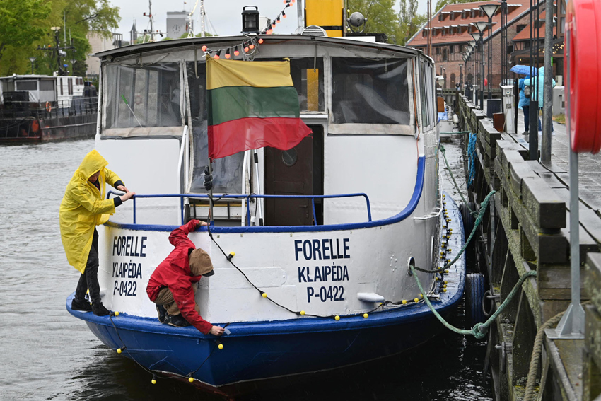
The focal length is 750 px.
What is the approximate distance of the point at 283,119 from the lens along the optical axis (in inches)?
281

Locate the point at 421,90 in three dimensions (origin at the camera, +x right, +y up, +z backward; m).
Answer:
(1.37, 1.25, -8.50)

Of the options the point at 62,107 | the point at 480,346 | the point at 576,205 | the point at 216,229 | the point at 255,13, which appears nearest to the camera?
the point at 576,205

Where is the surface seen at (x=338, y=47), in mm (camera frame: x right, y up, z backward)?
(409, 1659, -8102)

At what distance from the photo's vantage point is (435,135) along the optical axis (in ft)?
33.7

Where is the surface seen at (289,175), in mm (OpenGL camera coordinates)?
(-125, 291, -8562)

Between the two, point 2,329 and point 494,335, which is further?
point 2,329

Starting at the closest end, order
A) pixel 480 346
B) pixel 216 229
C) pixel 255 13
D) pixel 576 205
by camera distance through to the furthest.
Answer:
pixel 576 205
pixel 216 229
pixel 255 13
pixel 480 346

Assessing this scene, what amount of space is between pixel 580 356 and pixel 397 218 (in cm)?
351

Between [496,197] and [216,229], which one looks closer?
[216,229]

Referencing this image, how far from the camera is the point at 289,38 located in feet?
25.9

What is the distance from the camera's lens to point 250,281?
6934 mm

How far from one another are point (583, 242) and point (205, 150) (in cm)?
475

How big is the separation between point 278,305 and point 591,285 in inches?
160

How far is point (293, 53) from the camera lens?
8.13 m

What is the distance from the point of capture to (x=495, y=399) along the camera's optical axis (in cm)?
781

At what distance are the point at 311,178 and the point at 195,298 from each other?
2.23 metres

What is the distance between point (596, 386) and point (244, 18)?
593 centimetres

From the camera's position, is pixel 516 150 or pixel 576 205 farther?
pixel 516 150

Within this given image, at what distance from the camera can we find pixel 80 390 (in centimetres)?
896

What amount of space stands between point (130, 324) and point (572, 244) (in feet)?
14.5

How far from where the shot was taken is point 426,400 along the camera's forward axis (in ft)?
27.3

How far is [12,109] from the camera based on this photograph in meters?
46.8
